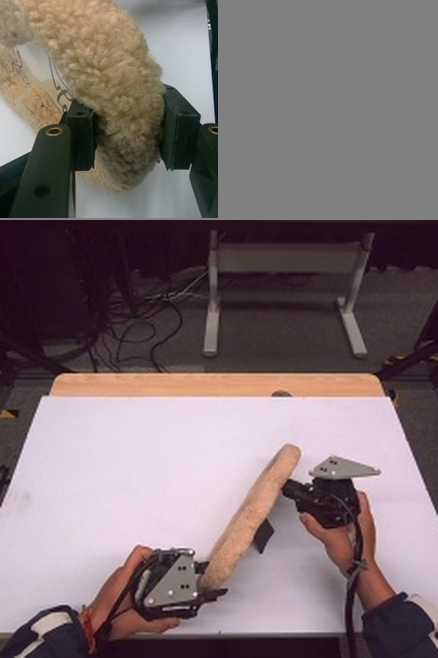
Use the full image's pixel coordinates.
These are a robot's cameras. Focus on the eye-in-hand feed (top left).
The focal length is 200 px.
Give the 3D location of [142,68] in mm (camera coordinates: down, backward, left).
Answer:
(-18, -89, -15)

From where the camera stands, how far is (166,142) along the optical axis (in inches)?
3.58

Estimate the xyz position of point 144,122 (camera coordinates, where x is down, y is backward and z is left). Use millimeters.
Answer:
(6, -93, -17)

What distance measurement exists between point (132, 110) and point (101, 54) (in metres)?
0.03

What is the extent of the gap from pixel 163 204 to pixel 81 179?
6.3 cm

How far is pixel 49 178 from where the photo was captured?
0.185ft

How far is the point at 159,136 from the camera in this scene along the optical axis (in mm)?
97

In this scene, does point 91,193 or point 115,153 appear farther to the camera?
point 91,193

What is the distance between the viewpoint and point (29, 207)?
0.05 m

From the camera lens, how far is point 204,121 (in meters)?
0.16

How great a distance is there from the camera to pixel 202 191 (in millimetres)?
74

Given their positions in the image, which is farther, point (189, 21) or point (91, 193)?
point (189, 21)

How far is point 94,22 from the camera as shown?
0.283 feet

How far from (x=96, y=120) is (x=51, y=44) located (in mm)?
39

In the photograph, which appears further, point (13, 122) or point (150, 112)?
point (13, 122)

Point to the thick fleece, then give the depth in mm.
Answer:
[102,59], 86 mm

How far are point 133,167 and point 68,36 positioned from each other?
70 mm

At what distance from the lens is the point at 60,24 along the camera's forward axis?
0.09m
